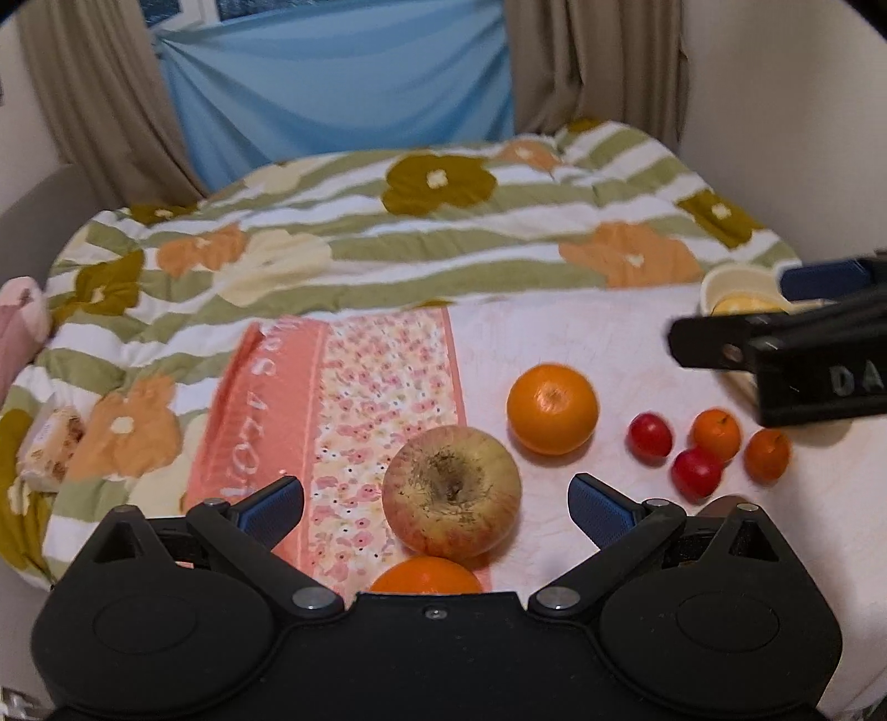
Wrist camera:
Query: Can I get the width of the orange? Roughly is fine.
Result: Width-wise, the orange comes in at 0.06 m.
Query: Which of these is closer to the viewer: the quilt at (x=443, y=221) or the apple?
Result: In this photo, of the quilt and the apple, the one closer to the camera is the apple.
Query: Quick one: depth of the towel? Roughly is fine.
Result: Relative to the camera, the towel sits at a depth of 0.31 m.
